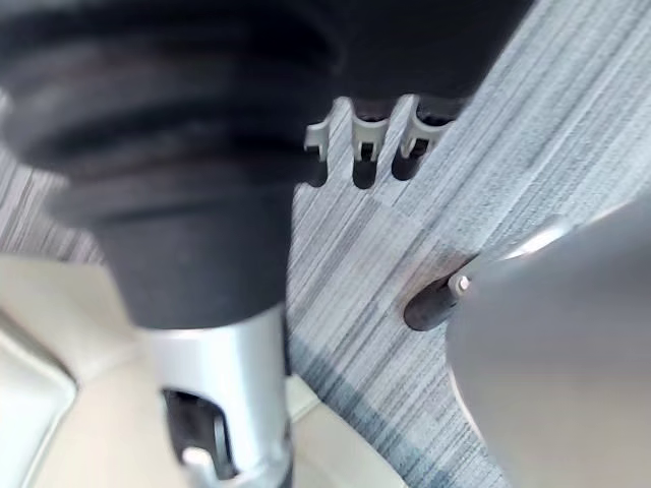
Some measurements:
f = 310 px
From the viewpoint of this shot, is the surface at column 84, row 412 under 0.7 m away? yes
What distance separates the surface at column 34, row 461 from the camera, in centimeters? 29.2
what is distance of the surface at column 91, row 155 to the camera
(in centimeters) 4.6
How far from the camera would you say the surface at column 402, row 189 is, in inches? 21.4
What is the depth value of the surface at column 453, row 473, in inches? 19.4
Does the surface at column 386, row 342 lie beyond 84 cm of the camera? no
